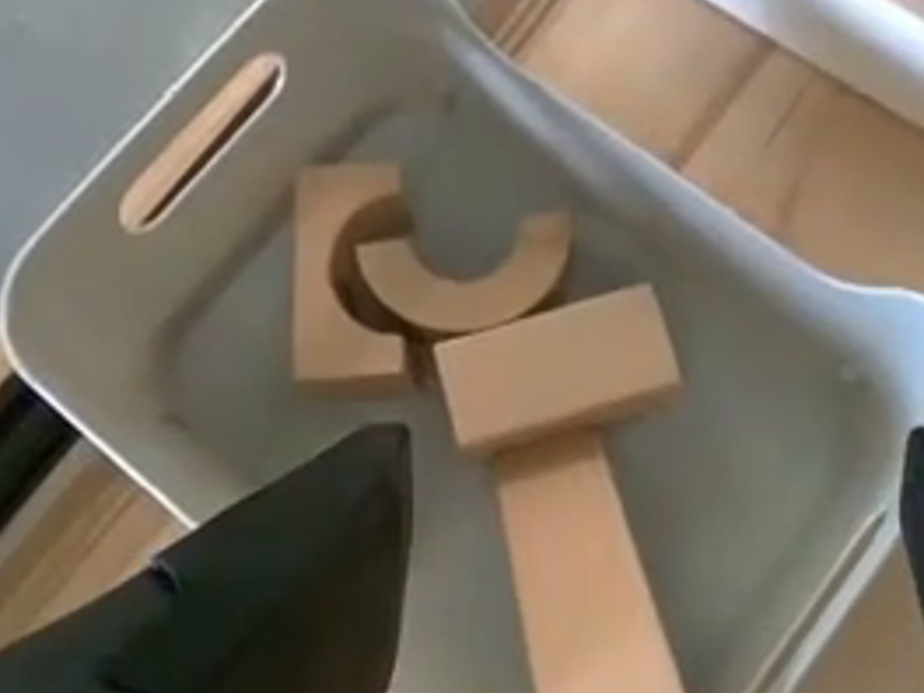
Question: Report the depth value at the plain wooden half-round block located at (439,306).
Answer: 31.1cm

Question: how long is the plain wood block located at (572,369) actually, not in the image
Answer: 6.3cm

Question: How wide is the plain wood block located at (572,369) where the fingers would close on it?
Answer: 3.2cm

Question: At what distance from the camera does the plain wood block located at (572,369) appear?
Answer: 30.4cm

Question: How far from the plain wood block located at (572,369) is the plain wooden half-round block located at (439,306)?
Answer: 4.1cm

